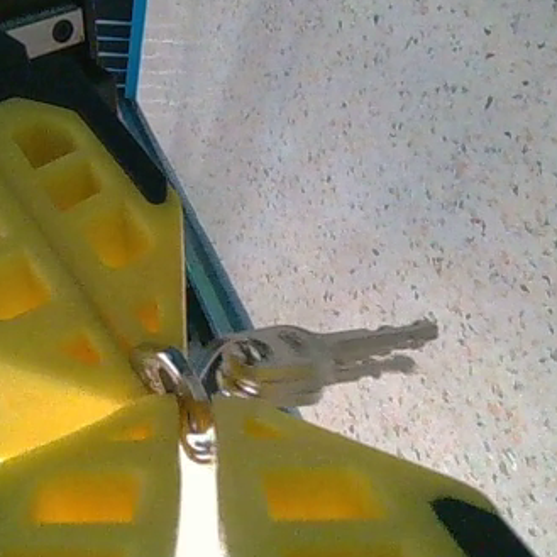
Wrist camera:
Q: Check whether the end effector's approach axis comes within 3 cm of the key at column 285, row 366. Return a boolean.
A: true
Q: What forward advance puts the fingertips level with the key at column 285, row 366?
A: Something like 1.1 cm.
